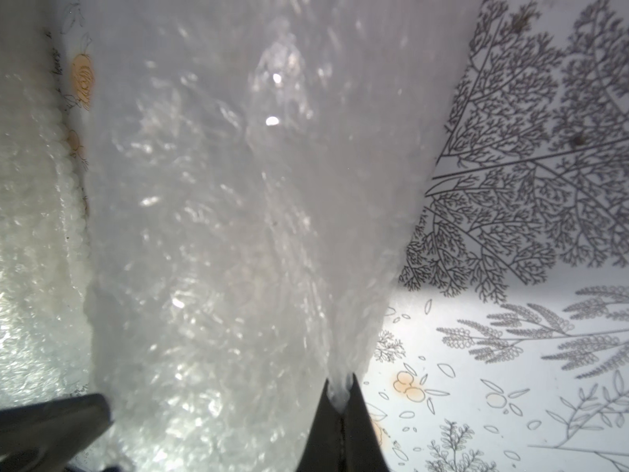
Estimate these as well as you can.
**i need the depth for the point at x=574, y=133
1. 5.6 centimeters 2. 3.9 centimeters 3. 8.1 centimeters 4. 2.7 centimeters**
3.

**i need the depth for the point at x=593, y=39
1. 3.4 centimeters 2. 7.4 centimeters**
2.

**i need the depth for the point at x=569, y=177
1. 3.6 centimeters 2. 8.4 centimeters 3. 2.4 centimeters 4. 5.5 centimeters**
2.

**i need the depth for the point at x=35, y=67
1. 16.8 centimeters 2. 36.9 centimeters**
1.

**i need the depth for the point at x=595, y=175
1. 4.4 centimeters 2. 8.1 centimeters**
2.

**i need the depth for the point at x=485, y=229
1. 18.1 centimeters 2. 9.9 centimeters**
2.

